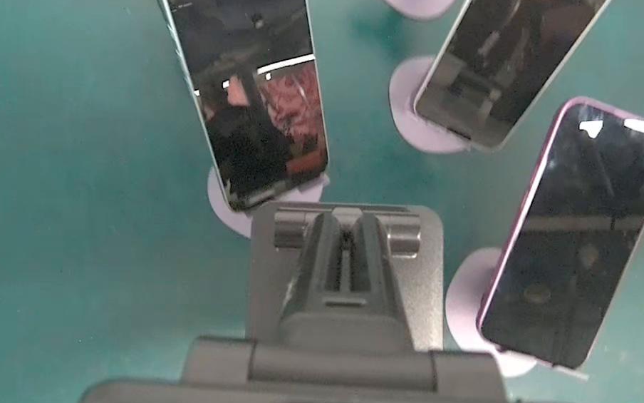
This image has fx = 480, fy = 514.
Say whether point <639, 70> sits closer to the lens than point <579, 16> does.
nope

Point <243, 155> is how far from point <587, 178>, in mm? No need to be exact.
198 millimeters

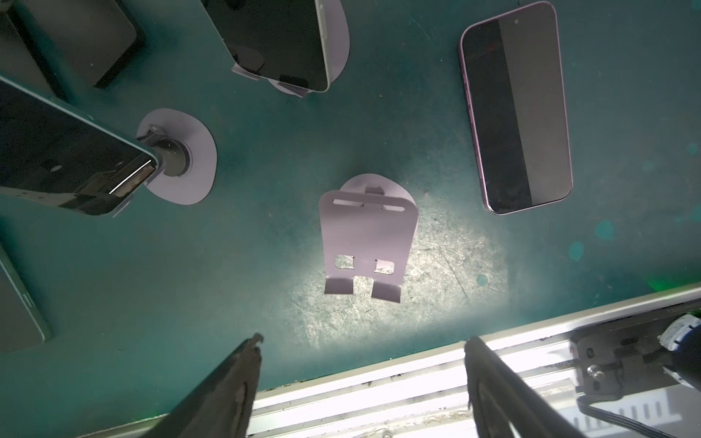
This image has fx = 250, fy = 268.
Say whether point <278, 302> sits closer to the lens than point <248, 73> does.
nope

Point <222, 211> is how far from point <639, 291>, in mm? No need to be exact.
401 millimeters

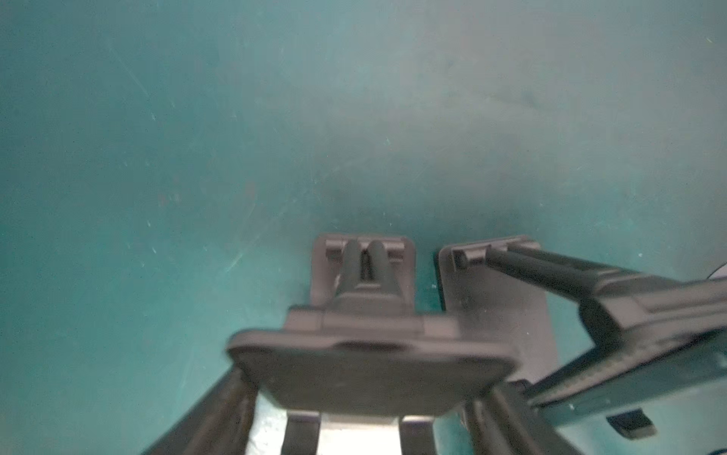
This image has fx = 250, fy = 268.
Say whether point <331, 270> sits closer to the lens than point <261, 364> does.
nope

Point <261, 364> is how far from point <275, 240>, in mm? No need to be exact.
123 millimeters

